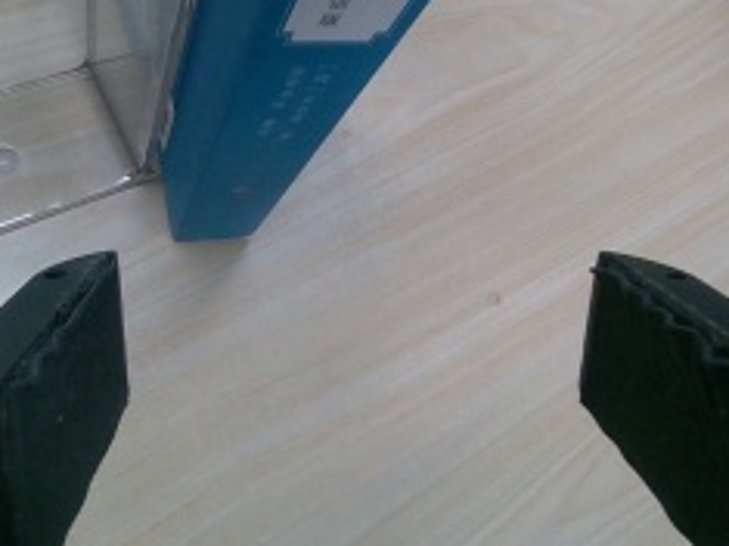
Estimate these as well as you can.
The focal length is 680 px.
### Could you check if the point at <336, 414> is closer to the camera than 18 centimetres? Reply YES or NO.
NO.

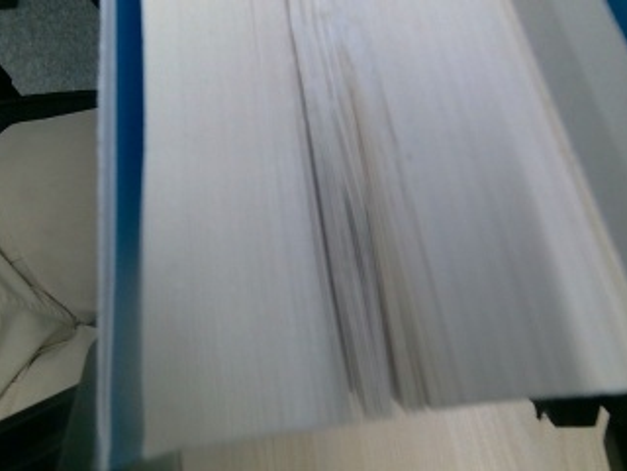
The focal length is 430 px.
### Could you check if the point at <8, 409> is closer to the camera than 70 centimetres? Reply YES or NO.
YES.

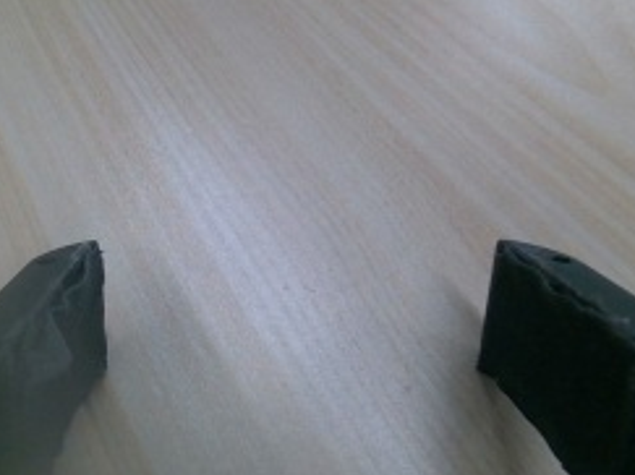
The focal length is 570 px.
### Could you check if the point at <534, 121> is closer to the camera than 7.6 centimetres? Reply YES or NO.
NO.

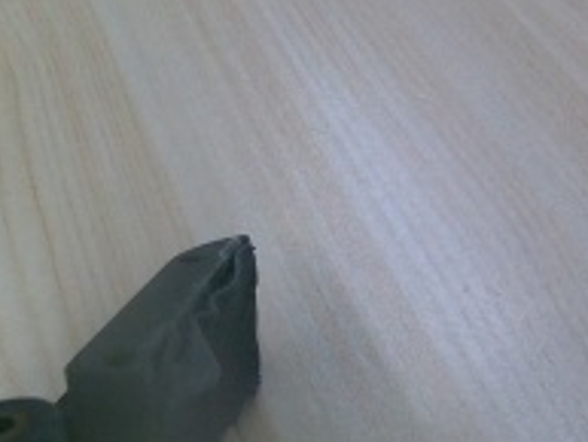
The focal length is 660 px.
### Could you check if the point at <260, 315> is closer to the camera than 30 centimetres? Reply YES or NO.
YES.

